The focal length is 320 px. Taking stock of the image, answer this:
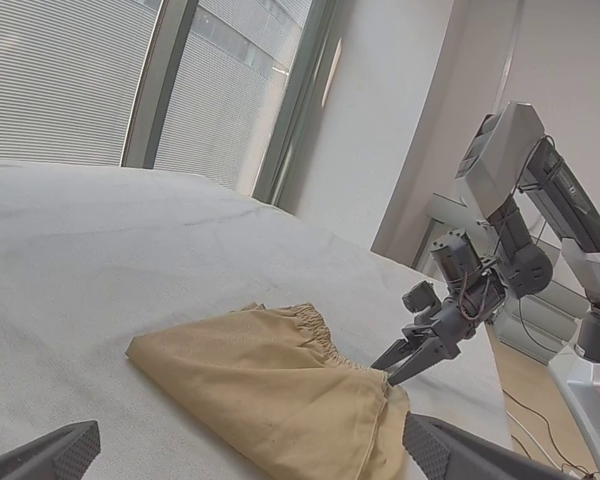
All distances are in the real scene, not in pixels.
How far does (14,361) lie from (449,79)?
115.97 inches

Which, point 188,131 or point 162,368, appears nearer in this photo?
point 162,368

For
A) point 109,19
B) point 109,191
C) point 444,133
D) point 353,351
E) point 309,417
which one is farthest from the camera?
point 444,133

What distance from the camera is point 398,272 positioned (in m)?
1.053

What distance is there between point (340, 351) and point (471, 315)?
0.189 meters

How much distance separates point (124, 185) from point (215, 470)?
3.160 feet

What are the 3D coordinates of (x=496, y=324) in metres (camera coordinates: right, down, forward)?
(1.552, 0.630, 2.330)

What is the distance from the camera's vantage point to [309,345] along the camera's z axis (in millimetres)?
387

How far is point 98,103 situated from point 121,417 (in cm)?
140.4

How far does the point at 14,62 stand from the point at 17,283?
3.497ft

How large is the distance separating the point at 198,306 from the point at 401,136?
1961mm

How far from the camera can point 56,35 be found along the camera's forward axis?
88.8cm

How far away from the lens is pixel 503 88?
234.2 centimetres

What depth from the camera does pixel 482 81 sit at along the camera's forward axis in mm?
2389

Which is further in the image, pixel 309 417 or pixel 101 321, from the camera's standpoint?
pixel 101 321

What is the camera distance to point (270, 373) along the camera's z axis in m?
0.283

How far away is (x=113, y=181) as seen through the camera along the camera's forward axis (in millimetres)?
957

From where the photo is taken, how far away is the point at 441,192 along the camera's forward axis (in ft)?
8.472

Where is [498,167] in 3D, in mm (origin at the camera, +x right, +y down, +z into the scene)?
(239, -88, 363)

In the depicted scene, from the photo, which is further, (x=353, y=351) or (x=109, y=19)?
(x=109, y=19)

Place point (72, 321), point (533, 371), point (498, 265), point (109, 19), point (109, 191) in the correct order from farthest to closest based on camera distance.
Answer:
point (533, 371) > point (109, 19) > point (109, 191) > point (498, 265) > point (72, 321)

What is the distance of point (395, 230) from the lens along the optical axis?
2.661m

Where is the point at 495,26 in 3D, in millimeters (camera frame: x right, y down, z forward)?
(1689, -1773, 2283)
